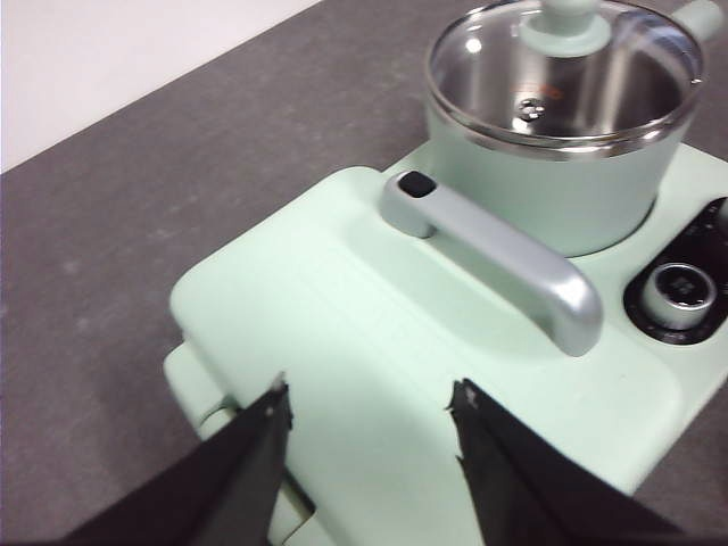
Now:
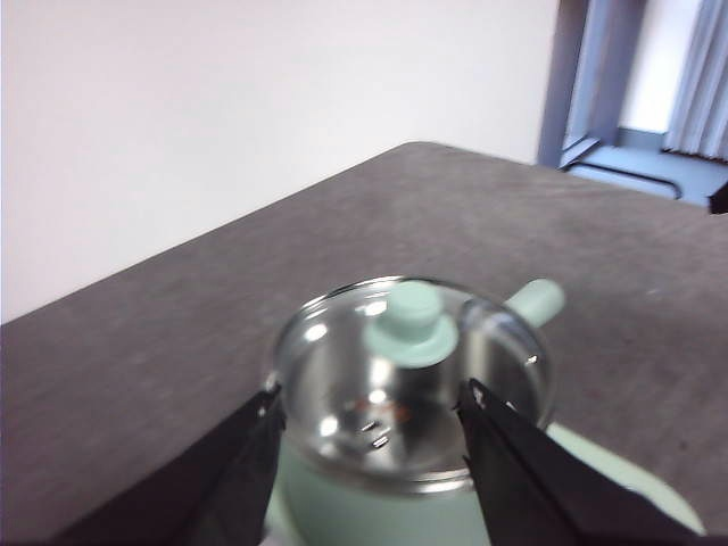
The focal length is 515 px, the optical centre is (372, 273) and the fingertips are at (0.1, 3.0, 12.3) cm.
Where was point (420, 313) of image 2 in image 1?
[576, 1]
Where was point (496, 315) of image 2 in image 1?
[653, 30]
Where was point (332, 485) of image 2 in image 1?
[494, 150]
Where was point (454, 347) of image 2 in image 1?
[606, 44]
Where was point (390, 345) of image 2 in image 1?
[544, 39]
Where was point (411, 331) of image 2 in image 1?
[565, 21]
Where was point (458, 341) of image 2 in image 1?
[611, 41]
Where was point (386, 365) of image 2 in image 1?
[537, 64]
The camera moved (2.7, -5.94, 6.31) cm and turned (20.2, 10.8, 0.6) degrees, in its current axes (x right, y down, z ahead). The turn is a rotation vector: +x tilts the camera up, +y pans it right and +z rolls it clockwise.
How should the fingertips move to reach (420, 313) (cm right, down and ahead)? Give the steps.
Same point in image 1: (576, 1)
Lens distortion: small
Corrected for the turn = (576, 1) rotated by (-20.2, -10.8, -0.6) degrees = (453, 211)
Shift in y = 211 - 313 = -102 px
Pixels from centre = 211 - 273 = -62 px
Depth = (focal length × move down - pixels from centre × move ahead) / shift = (515 × (-5.94) - (-62) × 6.31) / (-102) = (-3059.1 - (-391.22)) / (-102) = -2667.88 / (-102) = 26.2 cm
Right of the camera = (x - centre x) × depth / focal length = (420 - 372) × 26.2 / 515 = 2.4 cm
Down from the camera = (y - centre y) × depth / focal length = (313 - 273) × 26.2 / 515 = 2.0 cm
Offset = (right, down, depth) - fingertips = (2.4, 2.0, 26.2) - (0.1, 3.0, 12.3) = (2.3, -1.0, 13.9) cm
Between the fingers? no
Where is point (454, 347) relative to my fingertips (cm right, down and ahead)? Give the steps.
Same point in image 1: (606, 44)
Lens distortion: small
Corrected for the turn = (606, 44) rotated by (-20.2, -10.8, -0.6) degrees = (481, 245)
Shift in y = 245 - 347 = -102 px
Pixels from centre = 245 - 273 = -28 px
Depth = (focal length × move down - pixels from centre × move ahead) / shift = (515 × (-5.94) - (-28) × 6.31) / (-102) = (-3059.1 - (-176.68)) / (-102) = -2882.42 / (-102) = 28.3 cm
Right of the camera = (x - centre x) × depth / focal length = (454 - 372) × 28.3 / 515 = 4.5 cm
Down from the camera = (y - centre y) × depth / focal length = (347 - 273) × 28.3 / 515 = 4.1 cm
Offset = (right, down, depth) - fingertips = (4.5, 4.1, 28.3) - (0.1, 3.0, 12.3) = (4.4, 1.1, 16.0) cm
Between the fingers? no
